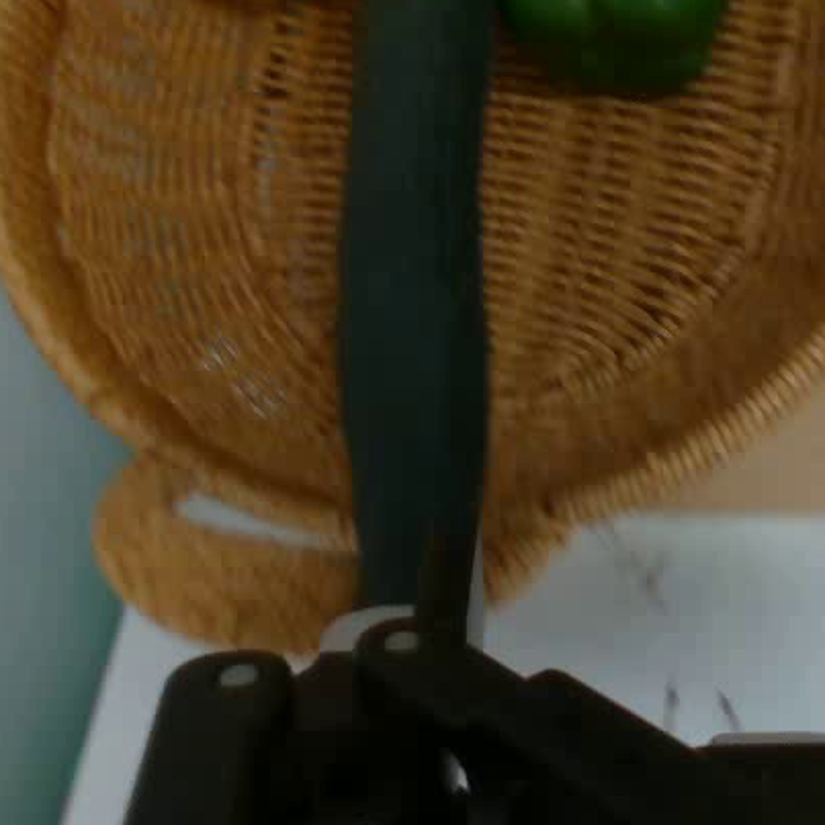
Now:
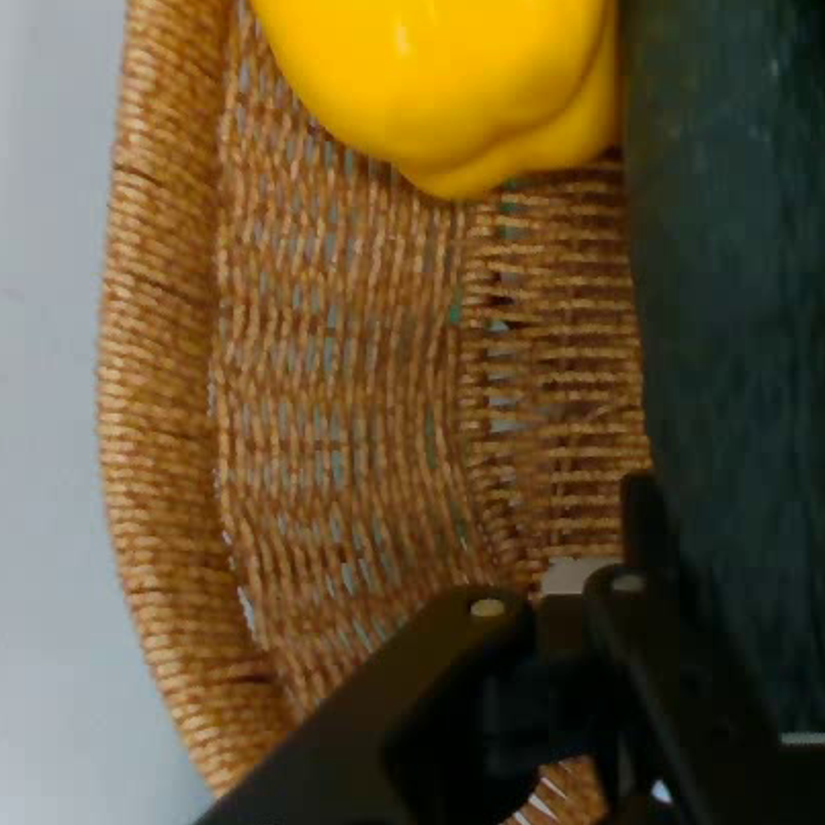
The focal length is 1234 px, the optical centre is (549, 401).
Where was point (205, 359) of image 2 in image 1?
[52, 51]
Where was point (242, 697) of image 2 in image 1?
[49, 270]
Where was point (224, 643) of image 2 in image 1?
[40, 236]
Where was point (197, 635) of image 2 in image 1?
[22, 222]
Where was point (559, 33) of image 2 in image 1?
out of view
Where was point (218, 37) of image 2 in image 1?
out of view
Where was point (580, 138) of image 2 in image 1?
out of view
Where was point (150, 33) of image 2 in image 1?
out of view
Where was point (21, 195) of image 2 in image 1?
out of view
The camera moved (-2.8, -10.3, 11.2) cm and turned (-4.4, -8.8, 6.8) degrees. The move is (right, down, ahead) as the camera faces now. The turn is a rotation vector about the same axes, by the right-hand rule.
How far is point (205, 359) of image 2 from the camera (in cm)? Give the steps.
In image 1: (52, 51)
Lens distortion: small
Without the rotation = (52, 51) rotated by (4.4, 8.8, -6.8) degrees = (211, 16)
Disparity in y = 16 - 359 = -343 px
Pixels from centre = 16 - 401 = -385 px
Depth = (focal length * move down - pixels from centre * move ahead) / disparity = (1234 * (-10.3) - (-385) * 11.2) / (-343) = (-12710.2 - (-4312)) / (-343) = -8398.2 / (-343) = 24.5 cm
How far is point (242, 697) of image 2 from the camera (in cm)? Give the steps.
In image 1: (49, 270)
Lens distortion: small
Without the rotation = (49, 270) rotated by (4.4, 8.8, -6.8) degrees = (238, 229)
Disparity in y = 229 - 697 = -468 px
Pixels from centre = 229 - 401 = -172 px
Depth = (focal length * move down - pixels from centre * move ahead) / disparity = (1234 * (-10.3) - (-172) * 11.2) / (-468) = (-12710.2 - (-1926.4)) / (-468) = -10783.8 / (-468) = 23.0 cm
